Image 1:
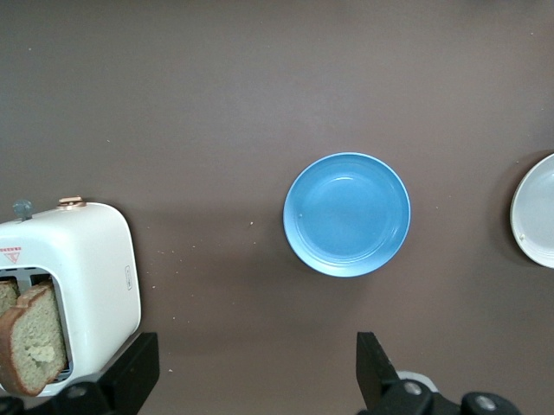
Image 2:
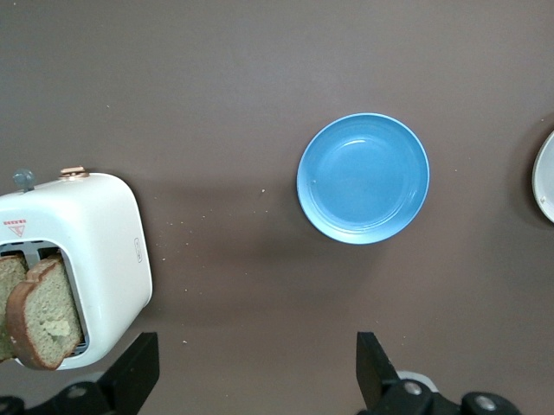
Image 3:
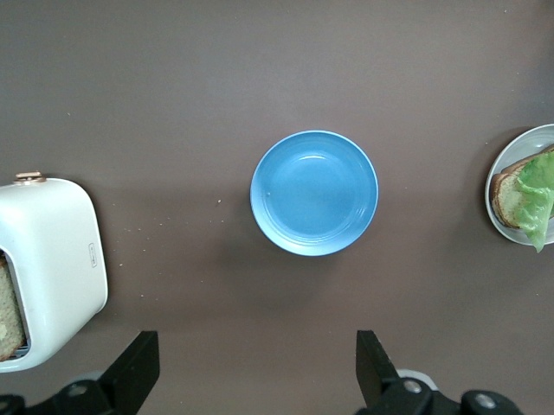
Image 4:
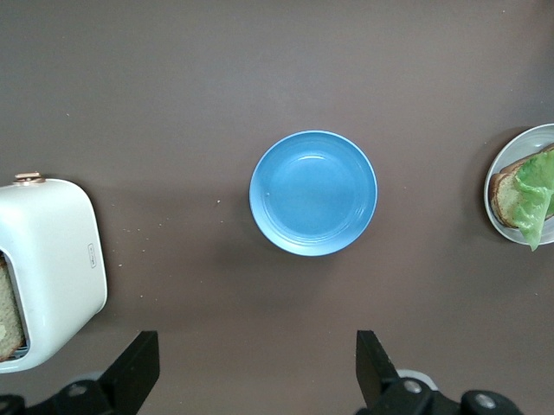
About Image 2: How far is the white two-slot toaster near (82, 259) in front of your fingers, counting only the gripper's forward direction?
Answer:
21.1 centimetres.
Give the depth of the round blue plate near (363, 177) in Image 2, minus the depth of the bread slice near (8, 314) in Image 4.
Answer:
12.9 centimetres.
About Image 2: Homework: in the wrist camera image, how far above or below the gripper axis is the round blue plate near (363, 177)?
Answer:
8.3 centimetres up.
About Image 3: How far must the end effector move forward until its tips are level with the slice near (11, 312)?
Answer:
21.9 centimetres.
